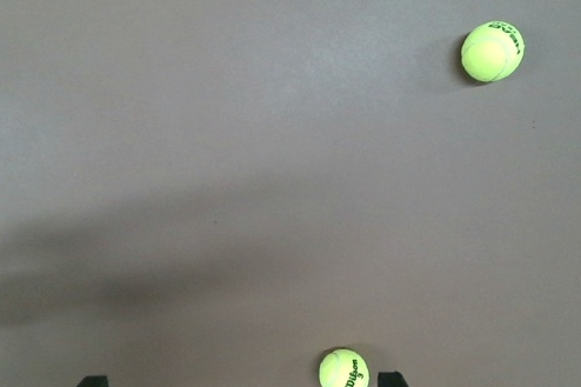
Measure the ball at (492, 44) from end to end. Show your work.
Real size: about 6.5 cm
Edges: (492, 21), (492, 80)
Size in the image = 80 - 21 = 59 px
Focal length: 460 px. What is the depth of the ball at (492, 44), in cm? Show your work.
Distance = focal length * real size / size in the image = 460 * 6.5 / 59 = 50.7 cm
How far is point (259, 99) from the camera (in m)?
0.58
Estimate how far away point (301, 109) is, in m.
0.59
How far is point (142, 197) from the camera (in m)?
0.62
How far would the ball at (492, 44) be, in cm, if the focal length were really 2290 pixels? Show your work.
Distance = focal length * real size / size in the image = 2290 * 6.5 / 59 = 252.3 cm
